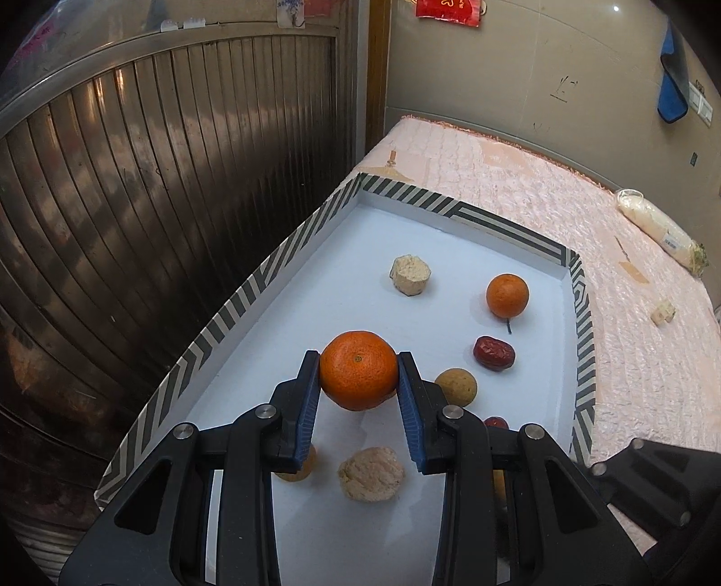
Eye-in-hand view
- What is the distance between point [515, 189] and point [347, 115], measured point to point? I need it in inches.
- 16.9 inches
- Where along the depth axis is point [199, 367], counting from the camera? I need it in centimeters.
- 13.6 centimeters
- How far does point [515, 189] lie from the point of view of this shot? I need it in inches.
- 13.0 inches
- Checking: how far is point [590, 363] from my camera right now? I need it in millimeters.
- 127 millimeters
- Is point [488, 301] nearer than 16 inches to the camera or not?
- yes
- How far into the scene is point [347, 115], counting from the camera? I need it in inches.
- 21.8 inches
